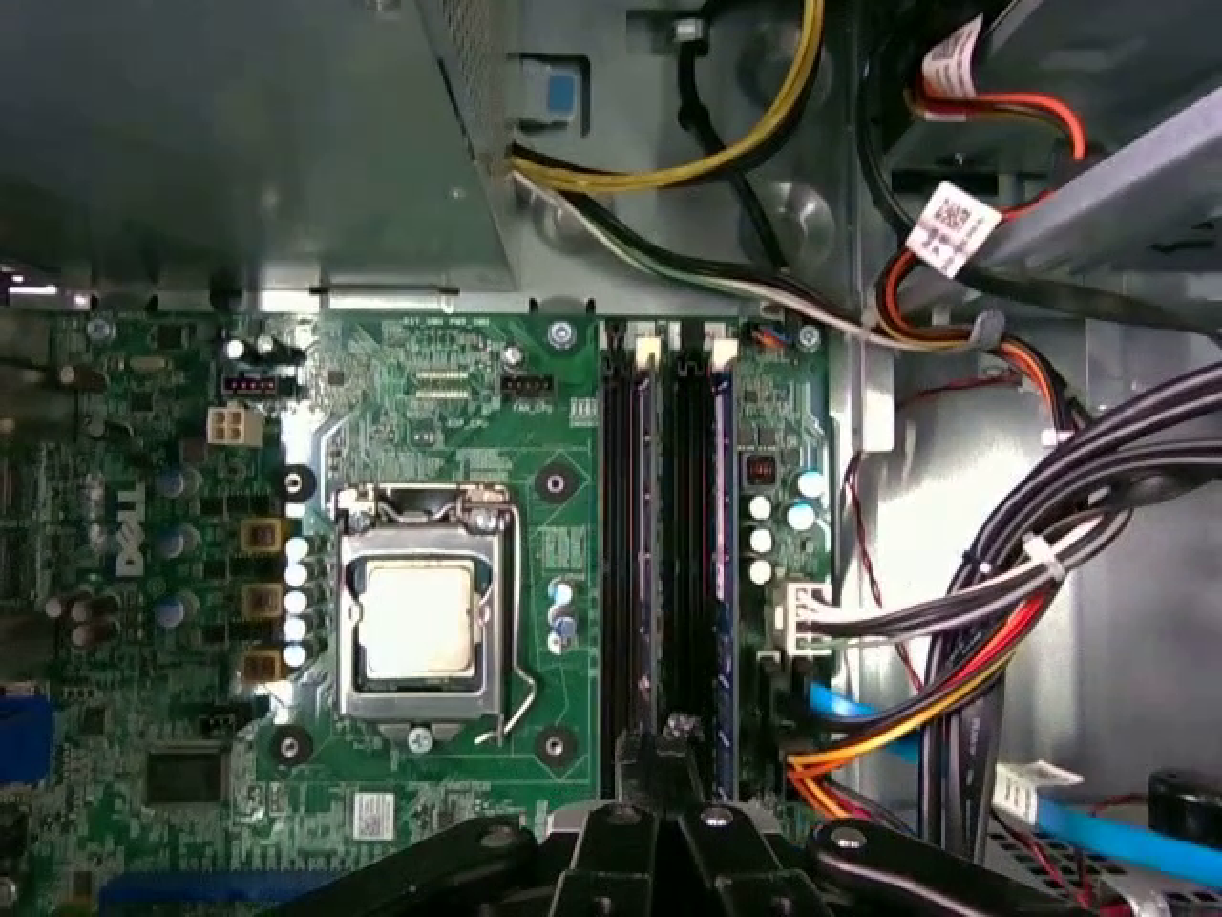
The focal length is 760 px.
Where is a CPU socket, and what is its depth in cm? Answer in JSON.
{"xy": [426, 583], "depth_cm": 21.2}
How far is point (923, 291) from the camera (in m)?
0.191
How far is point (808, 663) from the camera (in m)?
0.203
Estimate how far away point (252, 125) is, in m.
0.126
